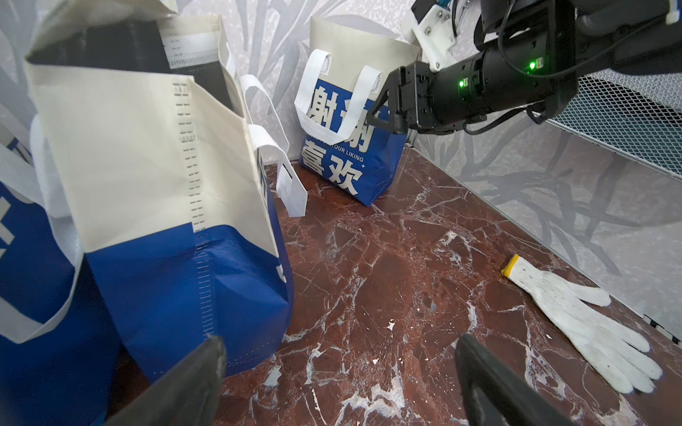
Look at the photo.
From where this photo was taken, how far away is the point at (93,393)? Use a full sentence. -> As far as I can tell, the point at (93,393) is 183 mm from the camera.
From where this photo was taken, how far away is the point at (241,310)? Use a full sentence. -> As far as I can tell, the point at (241,310) is 186 mm from the camera.
From where this photo was taken, how far away is the point at (526,404)? Use a full sentence. -> As far as I can tell, the point at (526,404) is 61 mm from the camera.
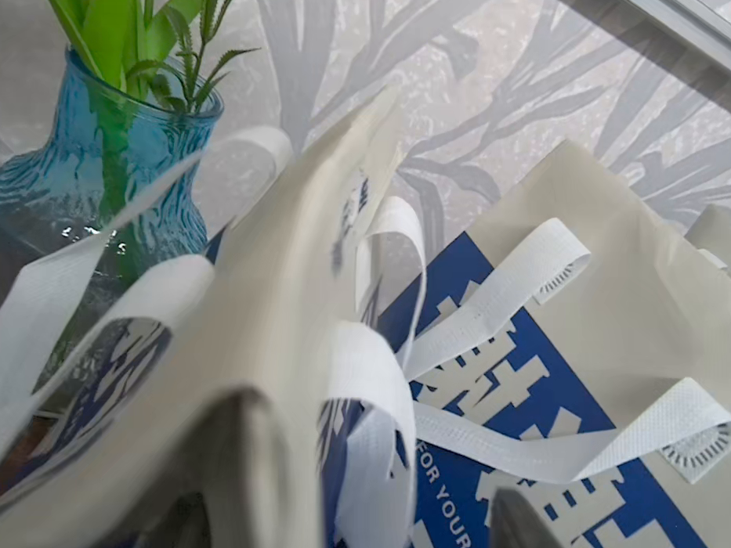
From where this photo was taken, how far away is the point at (204,16)? Use a full sentence. -> As far as I can tell, the point at (204,16) is 253 mm from the camera.
From where this photo was taken, how far away is the point at (511,296)? Use a full sentence. -> As far as I can tell, the point at (511,296) is 267 mm from the camera.
From where this photo was taken, how far away is the point at (453,27)? Use a full sentence. -> As far as I can tell, the point at (453,27) is 478 mm from the camera.
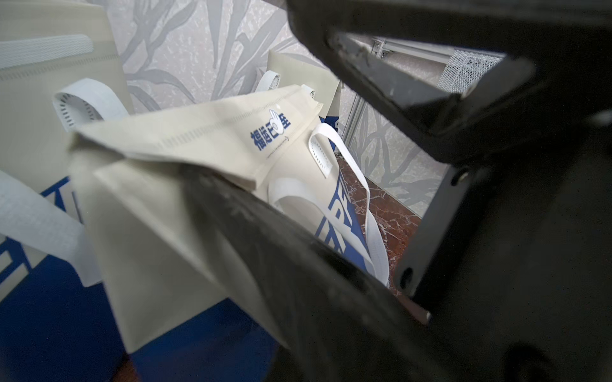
From where this photo was taken, how far away is the point at (59,159)? Use a full sentence. -> As far as I can tell, the point at (59,159) is 141 mm from the camera.
From where this photo was taken, how far away is the point at (409,250)? Use a full sentence. -> As far as I can tell, the point at (409,250) is 84 mm from the camera.
From where this photo was taken, how far away is the point at (66,29)? Use a full sentence. -> As far as I can tell, the point at (66,29) is 142 mm from the camera.
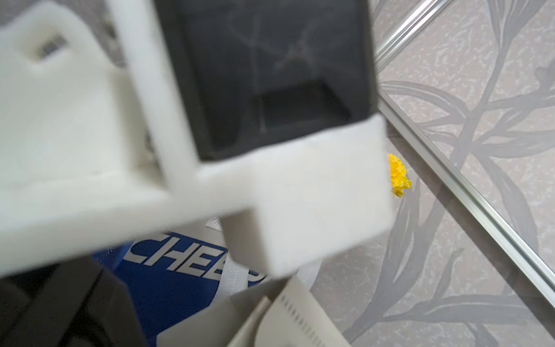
From where this photo was taken, how far away is the point at (540,317)? Use a full sentence. -> As far as I can tell, the point at (540,317) is 463 mm from the camera.
From where this photo was taken, how far away is the point at (546,266)? Use a full sentence. -> As far as I can tell, the point at (546,266) is 446 mm from the camera.
From where this photo was taken, how far away is the point at (513,205)? Use a full sentence. -> As far as I can tell, the point at (513,205) is 518 mm from the camera.
